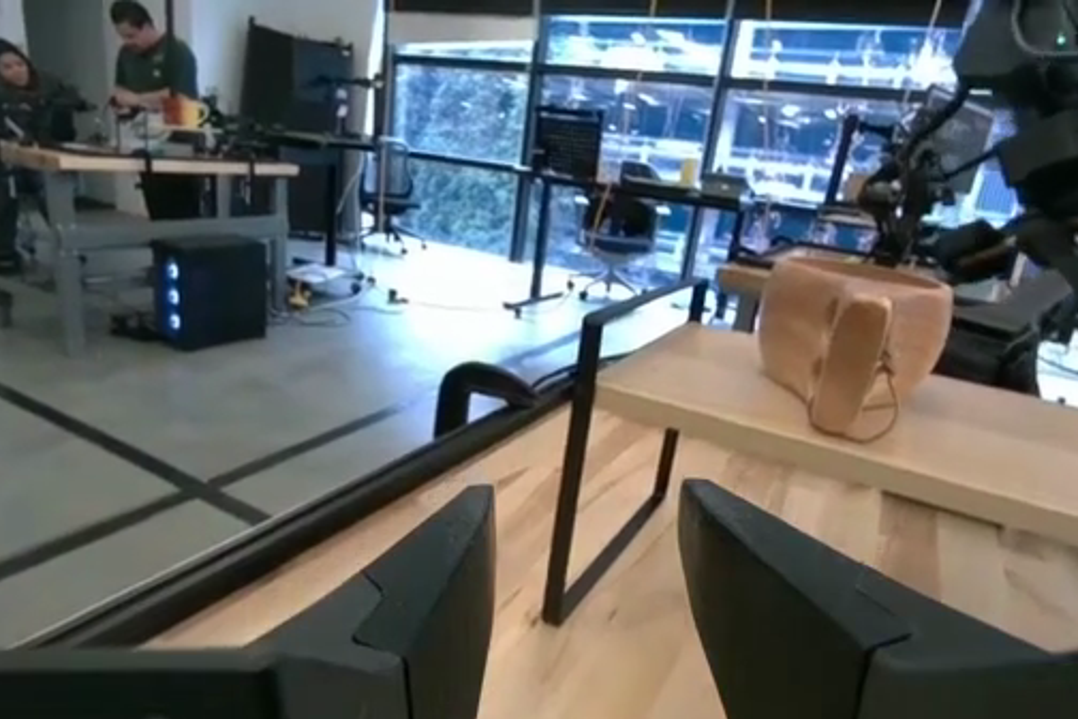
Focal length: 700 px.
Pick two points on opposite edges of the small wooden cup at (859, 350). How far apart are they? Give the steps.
Actual size ≈ 8.9 cm
Edges: (758, 323), (931, 369)
Apparent size = √((931 - 758)² + (369 - 323)²) = 179 px
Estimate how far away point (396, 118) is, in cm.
493.7
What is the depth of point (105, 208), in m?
3.138
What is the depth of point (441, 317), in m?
4.033
